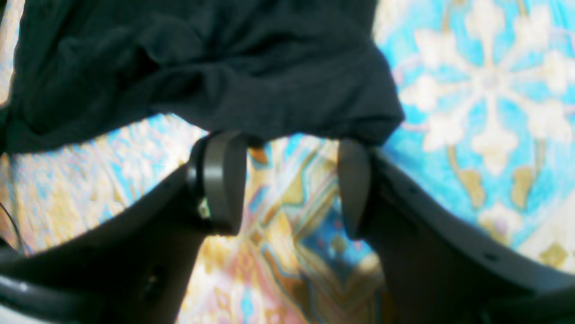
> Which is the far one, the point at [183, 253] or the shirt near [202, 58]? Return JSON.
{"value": "shirt near [202, 58]"}
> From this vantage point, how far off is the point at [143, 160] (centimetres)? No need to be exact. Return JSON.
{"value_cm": 20}
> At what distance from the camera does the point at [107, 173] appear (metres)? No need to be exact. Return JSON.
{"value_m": 0.23}
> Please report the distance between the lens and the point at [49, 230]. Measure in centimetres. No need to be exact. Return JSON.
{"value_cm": 31}
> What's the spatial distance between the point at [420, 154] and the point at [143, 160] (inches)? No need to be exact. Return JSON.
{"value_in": 8}
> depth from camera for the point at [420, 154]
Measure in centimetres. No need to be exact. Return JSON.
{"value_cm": 10}
